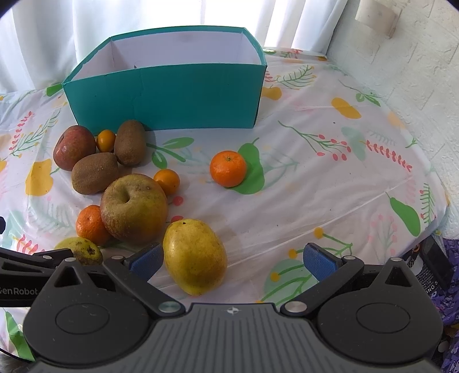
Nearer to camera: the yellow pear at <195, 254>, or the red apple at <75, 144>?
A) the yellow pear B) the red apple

A

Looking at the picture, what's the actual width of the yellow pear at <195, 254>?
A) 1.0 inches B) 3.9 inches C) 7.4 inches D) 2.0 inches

D

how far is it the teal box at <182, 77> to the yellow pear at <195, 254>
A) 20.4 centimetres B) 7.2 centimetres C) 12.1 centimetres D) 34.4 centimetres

A

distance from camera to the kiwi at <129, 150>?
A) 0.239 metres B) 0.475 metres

A

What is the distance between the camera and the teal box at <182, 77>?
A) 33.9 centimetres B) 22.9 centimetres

B

